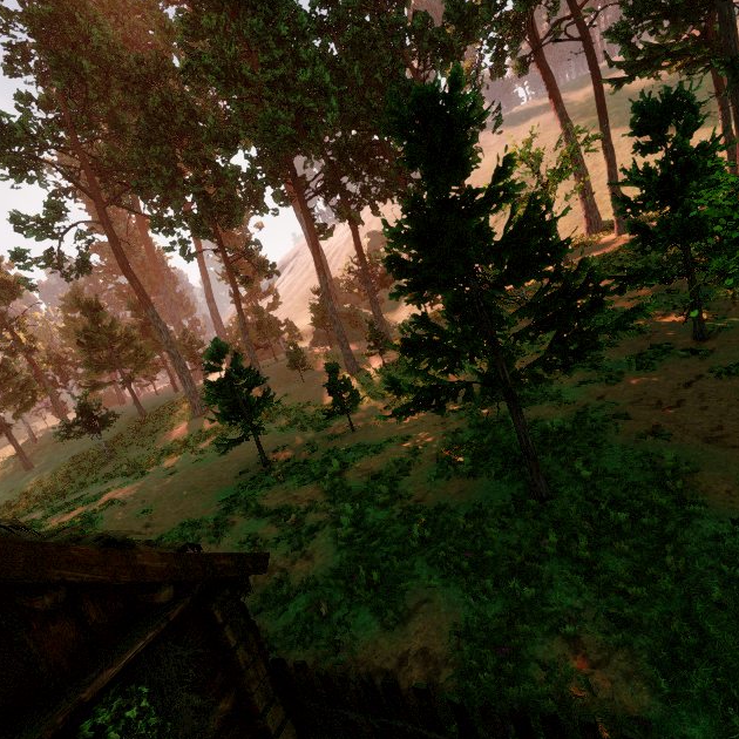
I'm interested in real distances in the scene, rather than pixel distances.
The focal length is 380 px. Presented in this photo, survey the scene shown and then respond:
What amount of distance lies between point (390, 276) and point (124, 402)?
40336mm

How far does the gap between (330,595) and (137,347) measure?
33024 mm

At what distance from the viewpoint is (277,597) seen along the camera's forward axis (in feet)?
29.4

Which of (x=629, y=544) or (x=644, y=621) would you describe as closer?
(x=644, y=621)

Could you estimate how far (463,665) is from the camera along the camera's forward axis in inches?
241

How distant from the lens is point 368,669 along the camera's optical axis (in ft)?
21.9

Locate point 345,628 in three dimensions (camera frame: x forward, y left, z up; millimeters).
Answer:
(7628, 486, -5251)

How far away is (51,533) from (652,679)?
786 cm

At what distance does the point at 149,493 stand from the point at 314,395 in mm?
12139

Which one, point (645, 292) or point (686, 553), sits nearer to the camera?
point (686, 553)

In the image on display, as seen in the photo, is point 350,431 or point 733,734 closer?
point 733,734

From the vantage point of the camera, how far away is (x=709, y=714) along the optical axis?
4450mm

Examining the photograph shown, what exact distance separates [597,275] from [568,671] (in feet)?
20.5

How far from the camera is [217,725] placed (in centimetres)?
489

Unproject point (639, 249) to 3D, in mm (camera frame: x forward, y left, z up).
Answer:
(14555, -10521, 4667)

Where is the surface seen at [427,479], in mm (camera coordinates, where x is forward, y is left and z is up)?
(11166, -1729, -3269)

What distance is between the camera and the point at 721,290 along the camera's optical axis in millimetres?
16378

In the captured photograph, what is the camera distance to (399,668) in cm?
650

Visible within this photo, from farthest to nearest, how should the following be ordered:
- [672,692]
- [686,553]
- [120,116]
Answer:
1. [120,116]
2. [686,553]
3. [672,692]

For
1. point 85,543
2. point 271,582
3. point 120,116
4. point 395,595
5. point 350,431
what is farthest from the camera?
point 120,116

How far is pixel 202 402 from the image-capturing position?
3046 cm

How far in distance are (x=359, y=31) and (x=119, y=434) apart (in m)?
35.8

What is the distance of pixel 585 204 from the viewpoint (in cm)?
3122
